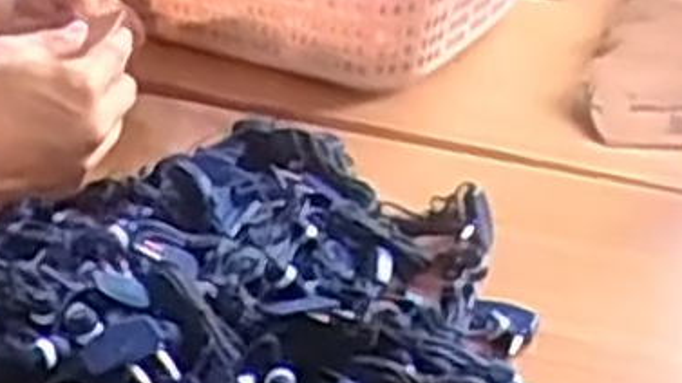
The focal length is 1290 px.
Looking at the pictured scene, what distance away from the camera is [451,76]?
866 millimetres

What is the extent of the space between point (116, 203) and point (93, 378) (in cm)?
23.0

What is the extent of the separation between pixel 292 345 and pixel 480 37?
0.419 m

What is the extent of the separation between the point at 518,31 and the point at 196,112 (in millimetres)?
239

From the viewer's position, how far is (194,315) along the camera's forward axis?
544mm

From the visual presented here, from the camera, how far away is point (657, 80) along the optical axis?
0.824 m

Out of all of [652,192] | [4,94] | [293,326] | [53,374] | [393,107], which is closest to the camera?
[53,374]

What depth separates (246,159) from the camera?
2.424ft

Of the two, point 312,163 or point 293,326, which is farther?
point 312,163

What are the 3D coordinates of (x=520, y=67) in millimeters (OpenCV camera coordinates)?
(121, -84, 885)

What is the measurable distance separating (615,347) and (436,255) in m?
0.106

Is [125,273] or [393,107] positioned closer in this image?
[125,273]

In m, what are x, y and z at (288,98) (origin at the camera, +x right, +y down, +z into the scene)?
(-0.035, -0.061, 0.850)

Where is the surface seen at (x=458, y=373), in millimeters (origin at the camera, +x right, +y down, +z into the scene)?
(49, 76, 551)

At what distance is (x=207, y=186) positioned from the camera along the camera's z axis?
0.651 m

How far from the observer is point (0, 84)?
2.188 ft

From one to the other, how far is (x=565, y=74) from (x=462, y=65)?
0.228 ft

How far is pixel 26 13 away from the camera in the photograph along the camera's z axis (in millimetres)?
839

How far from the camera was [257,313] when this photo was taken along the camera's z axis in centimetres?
56.2

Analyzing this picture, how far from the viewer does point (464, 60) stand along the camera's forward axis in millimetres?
894

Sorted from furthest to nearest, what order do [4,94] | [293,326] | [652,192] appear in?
[652,192] > [4,94] > [293,326]

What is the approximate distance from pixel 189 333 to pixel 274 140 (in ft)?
0.718
